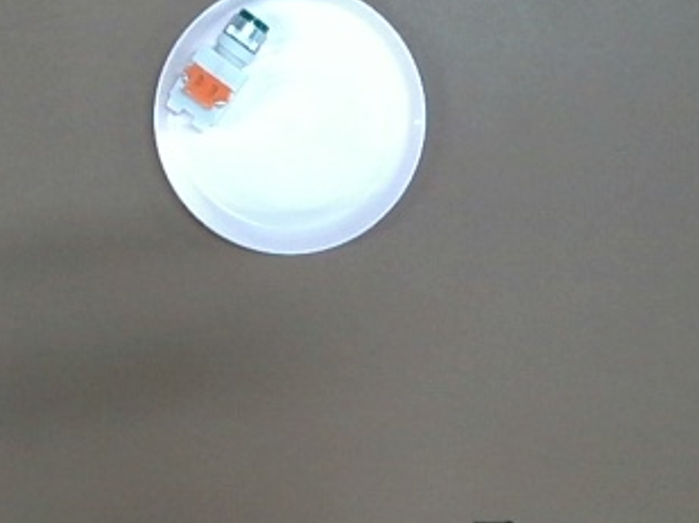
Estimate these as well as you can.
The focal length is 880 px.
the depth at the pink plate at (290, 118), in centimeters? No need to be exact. 60 centimeters.
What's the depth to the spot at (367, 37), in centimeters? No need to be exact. 59 centimeters.
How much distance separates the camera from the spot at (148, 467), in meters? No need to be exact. 0.64 meters.
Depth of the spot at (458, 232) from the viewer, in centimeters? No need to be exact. 63 centimeters.
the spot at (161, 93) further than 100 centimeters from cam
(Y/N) N.
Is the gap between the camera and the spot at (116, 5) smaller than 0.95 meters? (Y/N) Y.
